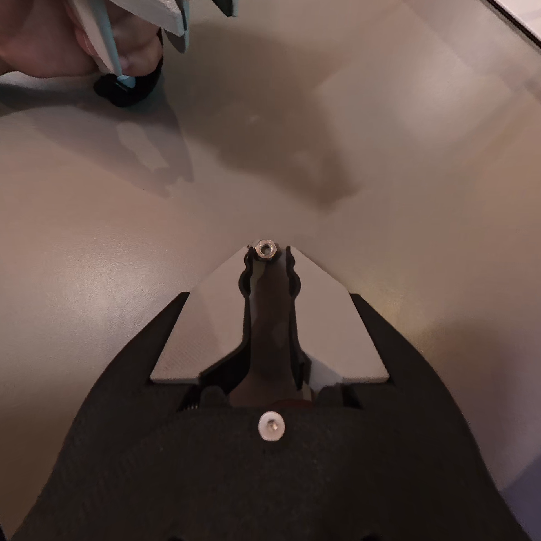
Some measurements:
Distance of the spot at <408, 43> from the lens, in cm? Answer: 19.4 cm
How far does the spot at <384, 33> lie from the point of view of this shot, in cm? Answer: 19.6 cm
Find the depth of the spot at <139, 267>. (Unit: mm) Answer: 154 mm
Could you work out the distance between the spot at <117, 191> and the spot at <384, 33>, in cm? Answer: 25.7 cm
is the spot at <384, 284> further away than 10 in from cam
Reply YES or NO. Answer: NO
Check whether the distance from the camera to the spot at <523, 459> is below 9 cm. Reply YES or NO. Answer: NO
